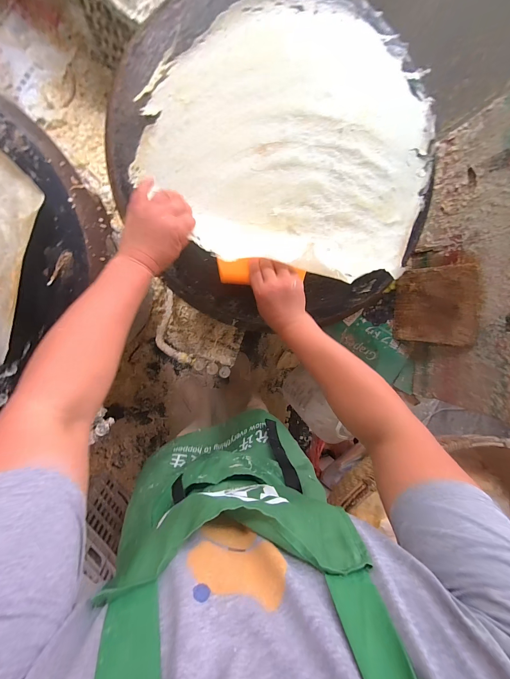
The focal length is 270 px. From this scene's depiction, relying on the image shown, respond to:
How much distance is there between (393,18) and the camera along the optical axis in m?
0.811

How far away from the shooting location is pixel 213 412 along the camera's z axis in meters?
1.157

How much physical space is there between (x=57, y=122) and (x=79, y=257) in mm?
1055

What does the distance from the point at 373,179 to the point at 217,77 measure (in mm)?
337

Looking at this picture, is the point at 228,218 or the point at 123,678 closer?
the point at 123,678

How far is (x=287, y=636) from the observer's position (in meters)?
0.175

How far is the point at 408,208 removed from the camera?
0.565 m

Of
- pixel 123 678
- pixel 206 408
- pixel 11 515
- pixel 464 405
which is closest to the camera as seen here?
pixel 123 678

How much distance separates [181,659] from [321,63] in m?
0.800

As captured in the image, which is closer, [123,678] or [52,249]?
[123,678]

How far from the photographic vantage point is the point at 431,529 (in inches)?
9.15

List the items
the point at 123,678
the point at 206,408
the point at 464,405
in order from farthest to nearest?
the point at 206,408
the point at 464,405
the point at 123,678

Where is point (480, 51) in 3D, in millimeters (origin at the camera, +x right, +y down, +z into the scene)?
(553, -708, 698)

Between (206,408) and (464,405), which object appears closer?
(464,405)

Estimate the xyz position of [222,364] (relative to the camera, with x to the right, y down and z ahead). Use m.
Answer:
(-0.078, 0.060, 0.640)

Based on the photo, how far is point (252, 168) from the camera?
1.687 ft

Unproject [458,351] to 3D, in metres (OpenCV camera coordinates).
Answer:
(0.545, 0.035, 0.738)

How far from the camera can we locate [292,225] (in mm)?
538

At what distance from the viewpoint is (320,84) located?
52.6cm

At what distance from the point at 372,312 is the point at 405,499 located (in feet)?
2.176

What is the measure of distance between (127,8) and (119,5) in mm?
30

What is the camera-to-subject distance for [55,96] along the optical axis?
1.105 metres

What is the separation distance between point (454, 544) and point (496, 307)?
2.105 feet
